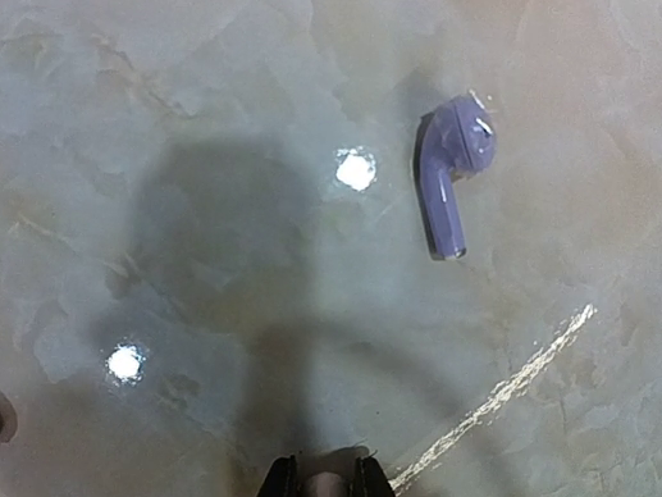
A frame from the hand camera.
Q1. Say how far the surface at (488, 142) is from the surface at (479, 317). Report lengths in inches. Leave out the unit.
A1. 1.6

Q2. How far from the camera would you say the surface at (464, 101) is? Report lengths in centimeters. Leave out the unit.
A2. 7.8

